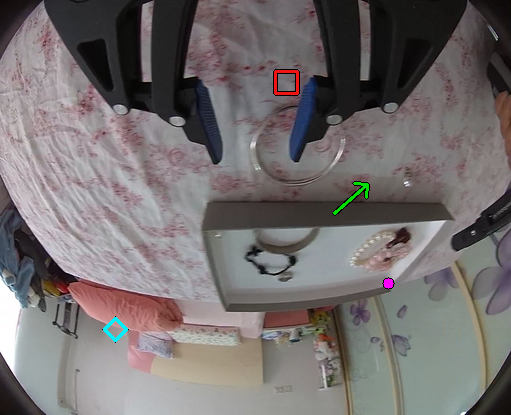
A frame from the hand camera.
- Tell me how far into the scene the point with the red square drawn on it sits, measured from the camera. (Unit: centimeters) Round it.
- The camera is 11 cm from the point with the red square drawn on it.
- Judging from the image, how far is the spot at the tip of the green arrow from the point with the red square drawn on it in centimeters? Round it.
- Just about 12 cm.
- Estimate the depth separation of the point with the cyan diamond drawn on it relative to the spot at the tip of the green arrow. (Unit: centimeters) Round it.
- The point with the cyan diamond drawn on it sits 146 cm further back.
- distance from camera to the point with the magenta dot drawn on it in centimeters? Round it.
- Approximately 31 cm.
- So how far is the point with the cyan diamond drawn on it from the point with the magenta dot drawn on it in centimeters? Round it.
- I'd say 278 cm.
